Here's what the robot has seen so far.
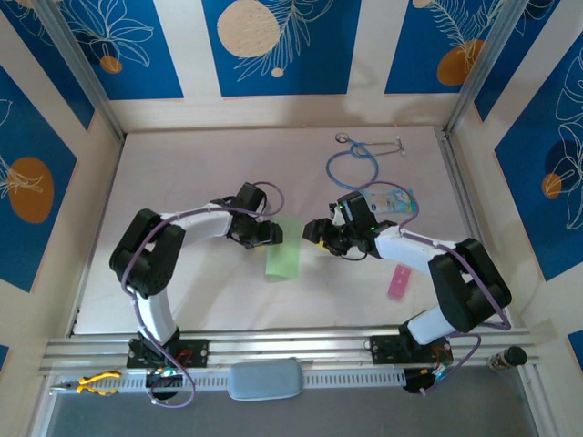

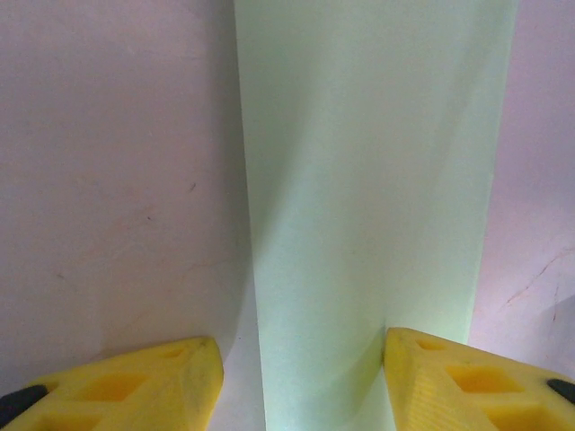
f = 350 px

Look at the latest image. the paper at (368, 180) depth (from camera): 3.7 in
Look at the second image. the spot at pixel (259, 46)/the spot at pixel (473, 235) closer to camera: The spot at pixel (259, 46)
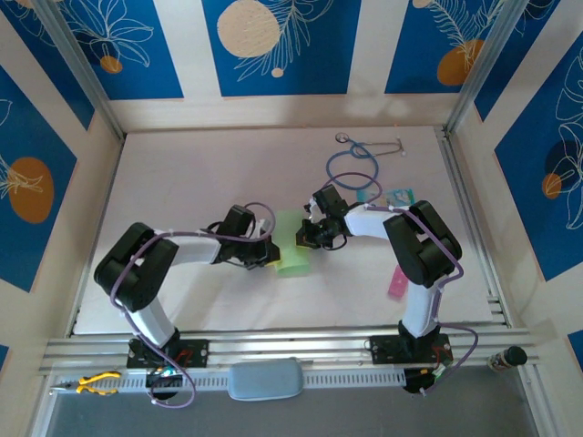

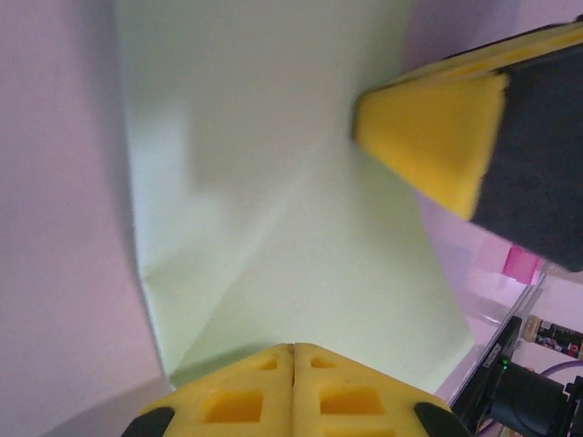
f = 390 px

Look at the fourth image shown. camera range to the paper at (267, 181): 3.7 in
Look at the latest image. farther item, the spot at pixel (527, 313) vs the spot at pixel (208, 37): The spot at pixel (527, 313)
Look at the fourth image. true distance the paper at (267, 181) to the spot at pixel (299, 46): 1.3 in
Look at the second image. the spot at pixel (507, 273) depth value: 5.5 in
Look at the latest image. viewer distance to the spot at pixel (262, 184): 3.7 in
